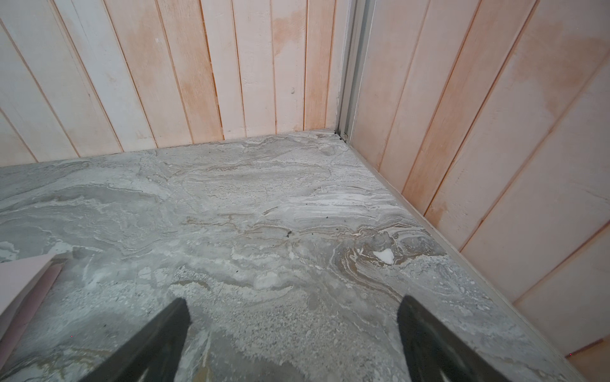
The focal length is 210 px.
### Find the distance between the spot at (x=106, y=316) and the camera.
7.3 in

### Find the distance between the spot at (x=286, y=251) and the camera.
9.3 in

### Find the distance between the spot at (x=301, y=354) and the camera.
6.5 in

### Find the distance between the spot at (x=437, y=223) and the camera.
12.7 in

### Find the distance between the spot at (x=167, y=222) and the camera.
10.6 in

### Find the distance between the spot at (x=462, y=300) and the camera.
7.8 in

